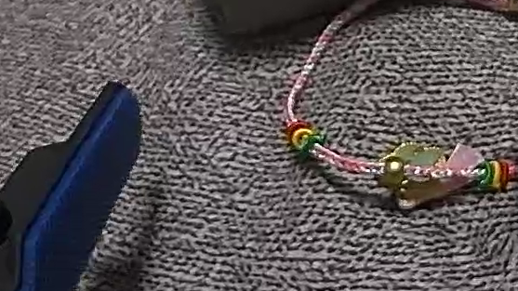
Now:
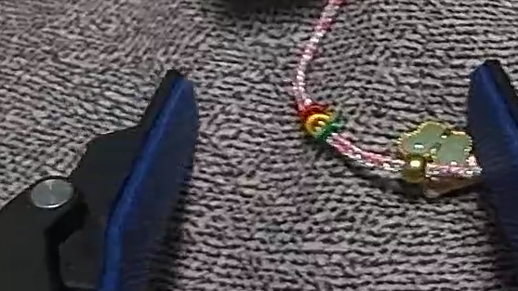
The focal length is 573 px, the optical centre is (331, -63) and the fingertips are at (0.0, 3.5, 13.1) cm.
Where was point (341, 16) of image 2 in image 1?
[329, 51]
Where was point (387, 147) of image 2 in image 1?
[366, 167]
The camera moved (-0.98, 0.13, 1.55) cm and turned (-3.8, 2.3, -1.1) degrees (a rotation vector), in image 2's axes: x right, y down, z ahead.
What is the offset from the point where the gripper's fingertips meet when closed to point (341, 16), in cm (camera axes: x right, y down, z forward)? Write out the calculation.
In image 1: (329, 51)
Lens distortion: small
With the camera's turn undone = (329, 51) rotated by (3.8, -2.3, 1.1) degrees = (304, 12)
Parallax in x = 304 − 341 = -37 px
Pixels from centre = 304 − 331 = -27 px
Depth = (focal length × move right − pixels from centre × move ahead) / parallax = (573 × (-0.98) − (-27) × 1.55) / (-37) = (-561.54 − (-41.85)) / (-37) = -519.69 / (-37) = 14.0 cm
Right of the camera = (x − centre x) × depth / focal length = (341 − 331) × 14.0 / 573 = 0.2 cm
Down from the camera = (y − centre y) × depth / focal length = (16 − (-63)) × 14.0 / 573 = 1.9 cm
Offset = (right, down, depth) − fingertips = (0.2, 1.9, 14.0) − (0.0, 3.5, 13.1) = (0.2, -1.6, 0.9) cm
Would closing now pinch that exact spot? maybe
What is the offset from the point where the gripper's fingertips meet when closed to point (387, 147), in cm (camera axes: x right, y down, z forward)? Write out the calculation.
In image 1: (366, 167)
Lens distortion: large, but it mostly cancels out here
With the camera's turn undone = (366, 167) rotated by (3.8, -2.3, 1.1) degrees = (338, 124)
Parallax in x = 338 − 387 = -49 px
Pixels from centre = 338 − 331 = 7 px
Depth = (focal length × move right − pixels from centre × move ahead) / parallax = (573 × (-0.98) − 7 × 1.55) / (-49) = (-561.54 − 10.85) / (-49) = -572.39 / (-49) = 11.7 cm
Right of the camera ≈ 1.2 cm
Down from the camera ≈ 4.5 cm
Offset = (right, down, depth) − fingertips = (1.2, 4.5, 11.7) − (0.0, 3.5, 13.1) = (1.2, 1.0, -1.4) cm
Would closing now pinch that exact spot? yes
